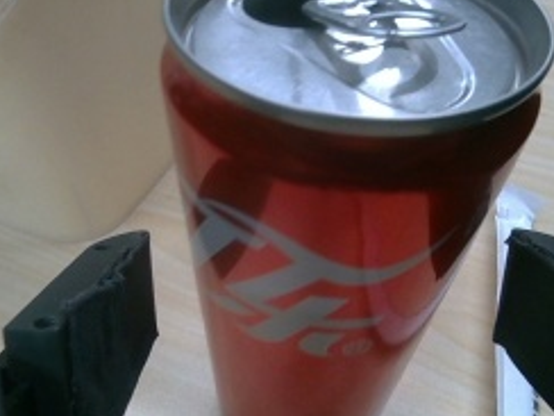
Now determine: the spot at (105, 169) or the thin white packet near (518, 403), which is farther from the camera? Use a full sentence. Between the spot at (105, 169) and the thin white packet near (518, 403), the greater distance from the camera belongs to the spot at (105, 169).
Guess how far the spot at (101, 51) is from the lens. Report lengths in centimeters. Use a full sentence. The spot at (101, 51) has a depth from the camera of 17.8 centimetres.
Which is the closer of the two, the spot at (7, 85) or the spot at (400, 389)? Use a full sentence. Between the spot at (7, 85) and the spot at (400, 389), the lens is nearest to the spot at (7, 85).
